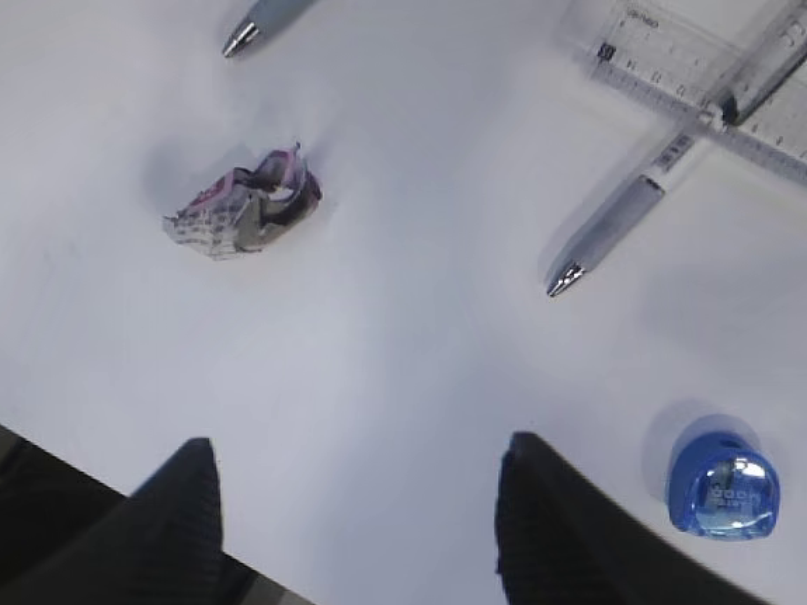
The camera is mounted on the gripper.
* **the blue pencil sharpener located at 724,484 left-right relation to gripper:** Right.
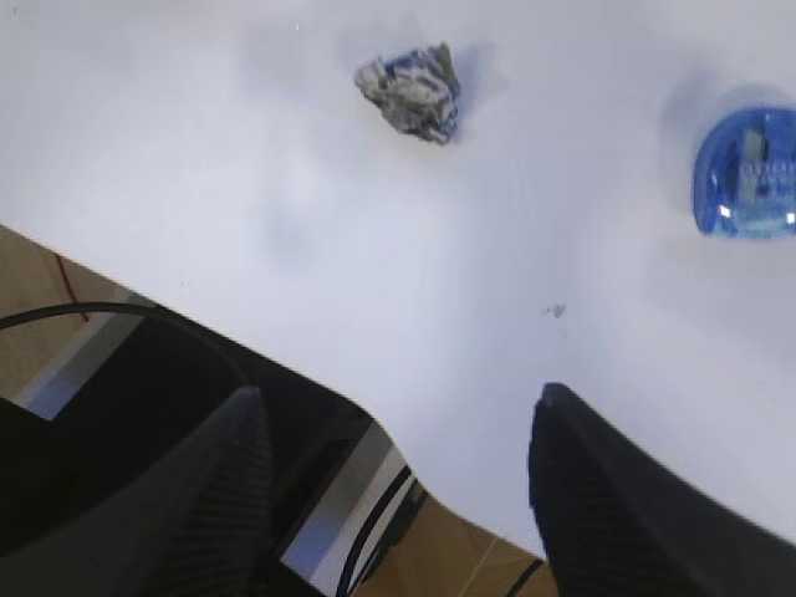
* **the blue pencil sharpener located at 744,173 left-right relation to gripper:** Right.
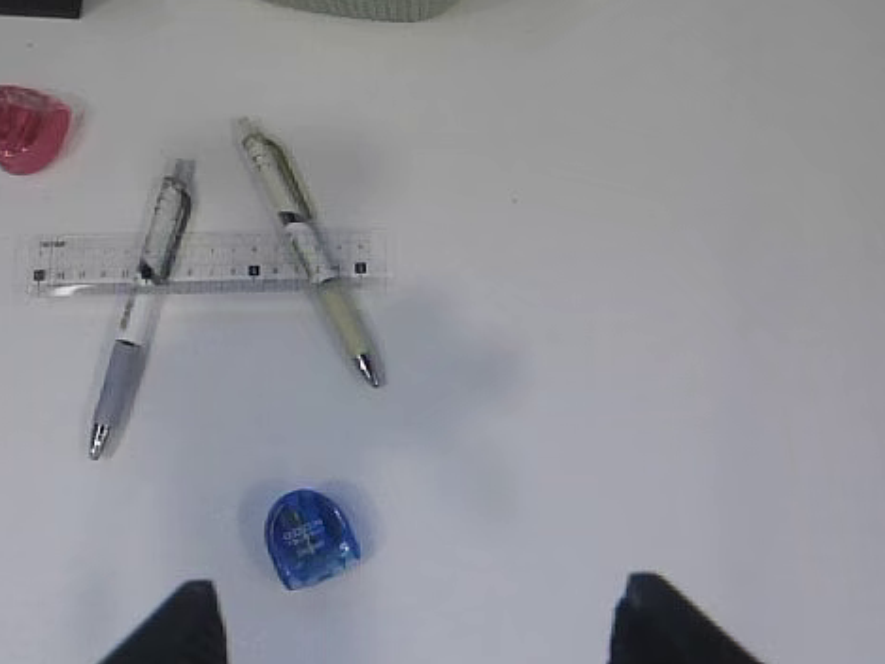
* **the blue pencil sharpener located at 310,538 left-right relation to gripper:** Left.
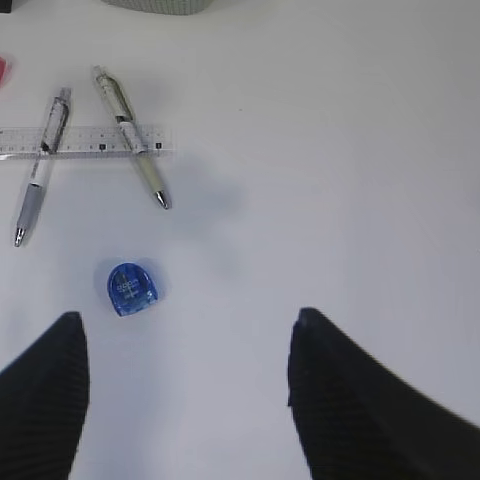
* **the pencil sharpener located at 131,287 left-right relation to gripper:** Left.
